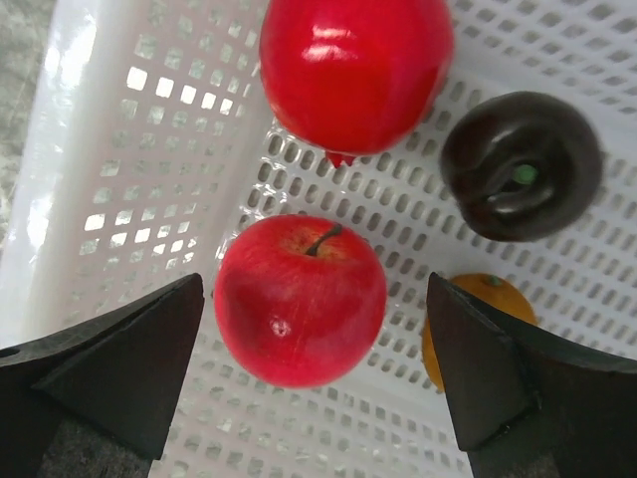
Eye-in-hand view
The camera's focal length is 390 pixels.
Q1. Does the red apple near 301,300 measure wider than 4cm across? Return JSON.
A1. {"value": true}

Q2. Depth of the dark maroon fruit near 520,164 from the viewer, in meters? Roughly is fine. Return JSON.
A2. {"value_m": 0.15}

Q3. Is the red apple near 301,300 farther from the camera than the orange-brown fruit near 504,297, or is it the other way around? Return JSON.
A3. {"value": "orange-brown fruit"}

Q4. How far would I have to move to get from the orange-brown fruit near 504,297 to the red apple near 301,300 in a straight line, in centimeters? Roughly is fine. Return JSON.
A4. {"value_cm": 10}

